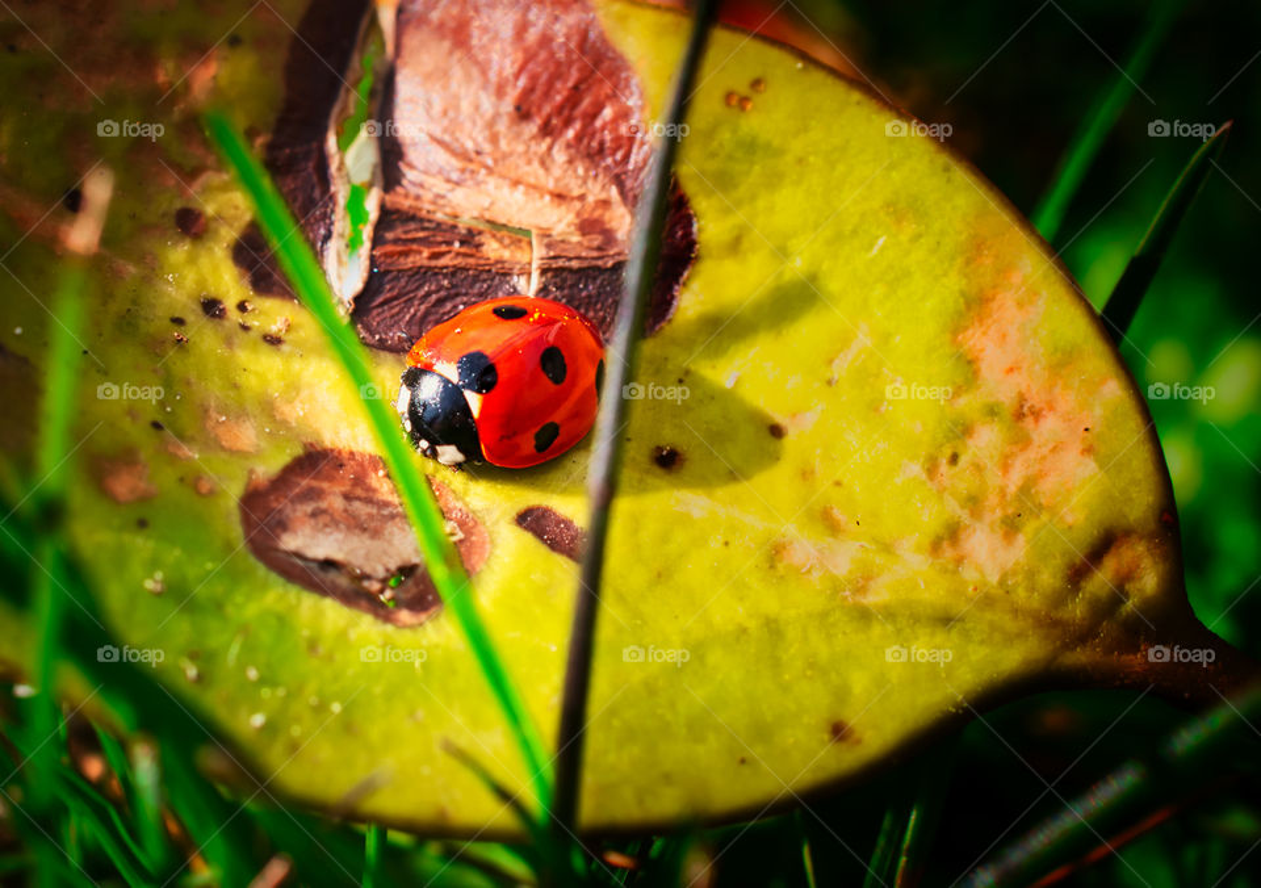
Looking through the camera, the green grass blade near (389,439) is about 36 millimetres away.
